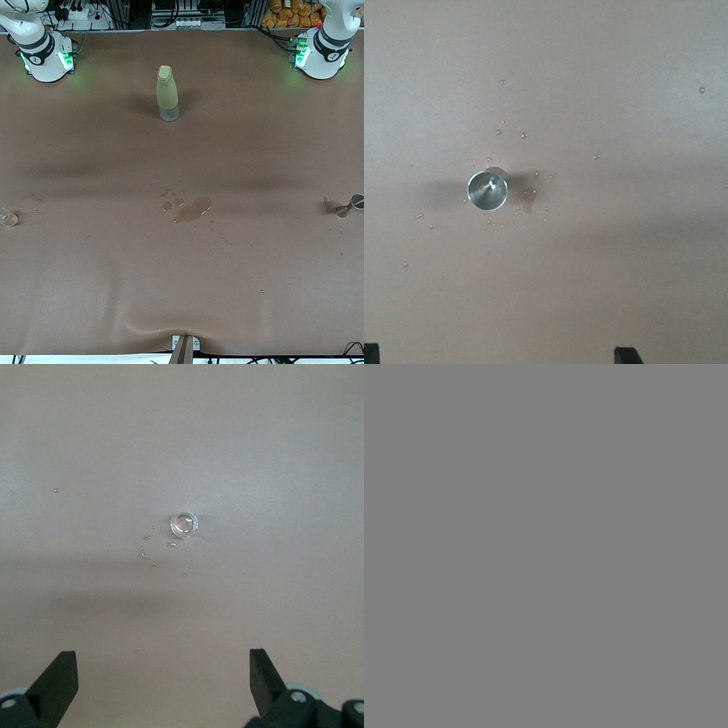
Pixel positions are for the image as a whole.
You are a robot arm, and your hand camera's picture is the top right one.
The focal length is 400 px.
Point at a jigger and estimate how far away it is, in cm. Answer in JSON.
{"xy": [486, 190], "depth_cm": 49.4}
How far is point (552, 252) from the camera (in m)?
0.612
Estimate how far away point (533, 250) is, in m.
0.611
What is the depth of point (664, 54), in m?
0.560
